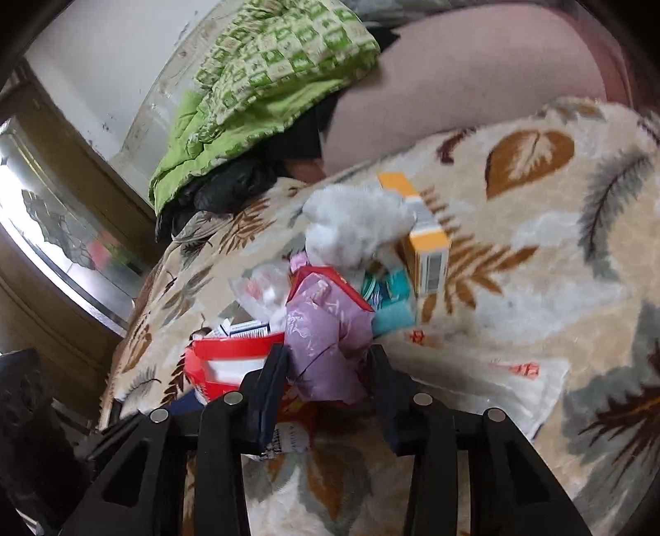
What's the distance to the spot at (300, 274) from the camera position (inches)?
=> 5
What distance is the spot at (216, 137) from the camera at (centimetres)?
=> 44
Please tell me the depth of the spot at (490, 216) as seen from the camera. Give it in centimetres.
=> 18
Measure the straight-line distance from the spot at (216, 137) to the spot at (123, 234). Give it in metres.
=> 0.83
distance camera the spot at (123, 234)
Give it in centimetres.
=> 88
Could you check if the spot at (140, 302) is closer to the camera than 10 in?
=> nope
